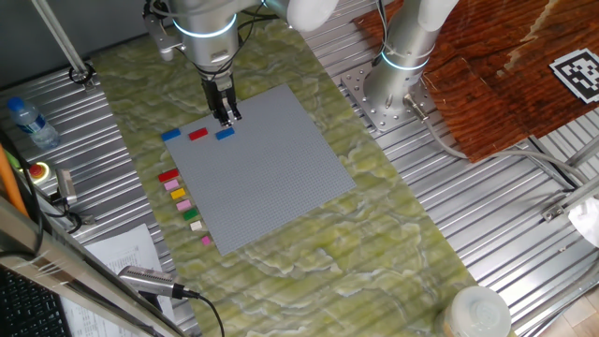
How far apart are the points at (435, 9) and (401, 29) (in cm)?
10.2
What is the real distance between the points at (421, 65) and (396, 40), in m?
0.106
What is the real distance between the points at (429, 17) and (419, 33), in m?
0.056
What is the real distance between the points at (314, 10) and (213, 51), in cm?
18.6
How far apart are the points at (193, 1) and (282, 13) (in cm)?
12.9
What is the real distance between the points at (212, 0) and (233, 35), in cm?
9.8
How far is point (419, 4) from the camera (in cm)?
89.8
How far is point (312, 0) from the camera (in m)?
0.615
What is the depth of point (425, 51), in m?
1.035
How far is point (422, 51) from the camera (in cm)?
103.3
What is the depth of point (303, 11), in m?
0.622
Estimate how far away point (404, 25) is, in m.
0.980
